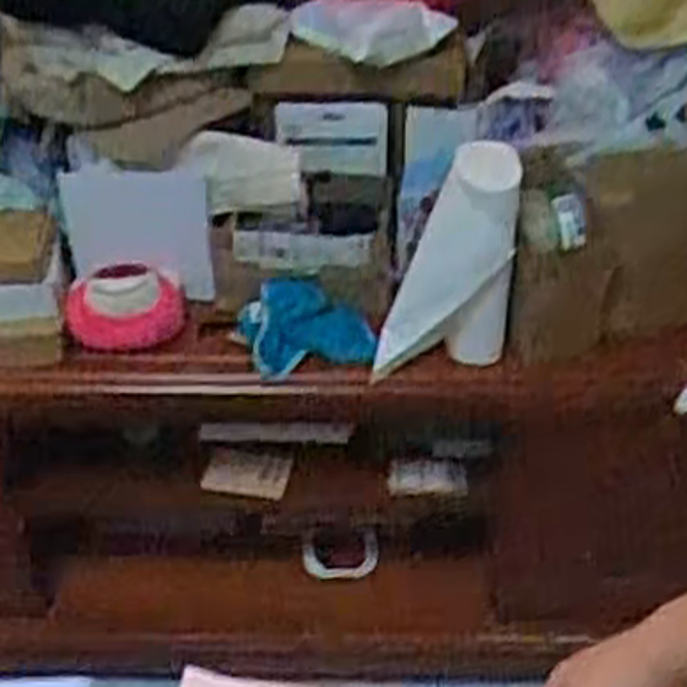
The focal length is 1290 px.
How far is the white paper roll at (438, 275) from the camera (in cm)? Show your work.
Endpoints: (483, 140), (456, 362)
Actual span ≈ 20.1 cm
Apparent span = √((483 - 456)² + (362 - 140)²) = 224 px
Distance from the camera = focal length · actual span / apparent span = 1290 · 20.1 / 224 = 115.8 cm
